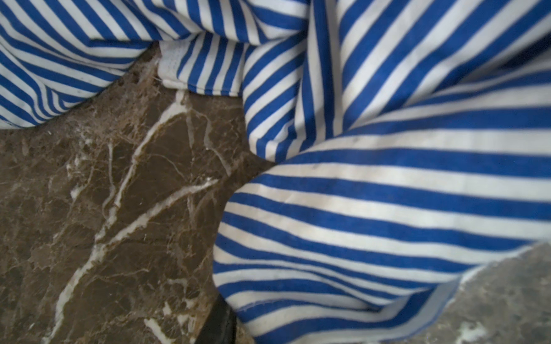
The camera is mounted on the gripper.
Input: in the picture how much farther away the surface at x=513, y=279 is than the surface at x=446, y=44
Answer in centimetres. A rough figure will do. Reply in plain English.
Output: The surface at x=513, y=279 sits deeper in the scene than the surface at x=446, y=44, by 3 centimeters.
Input: which of the surface at x=151, y=226 and the surface at x=371, y=51 does the camera see from farther away
Reply in plain English.
Output: Checking the surface at x=151, y=226 against the surface at x=371, y=51, the farther from the camera turns out to be the surface at x=151, y=226.
Input: How far into the scene is the surface at x=68, y=261, counting from the camera? Answer in centimetres. A rough figure will do. Reply in plain English.
Output: Looking through the camera, the surface at x=68, y=261 is about 13 centimeters away.
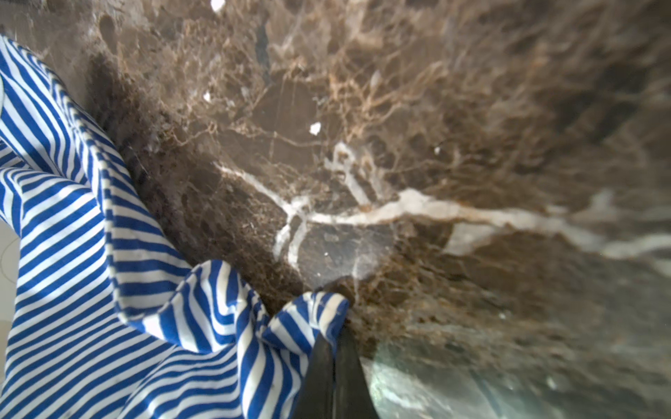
Input: which of the surface at x=239, y=49 and the surface at x=541, y=125 does the camera see from farther away
Reply in plain English.
Output: Checking the surface at x=239, y=49 against the surface at x=541, y=125, the farther from the camera turns out to be the surface at x=239, y=49.
Input: How far into the scene is the surface at x=517, y=403, counting from the camera? Answer in centimetres. A rough figure will do. Reply in plain English.
Output: Looking through the camera, the surface at x=517, y=403 is about 7 centimeters away.
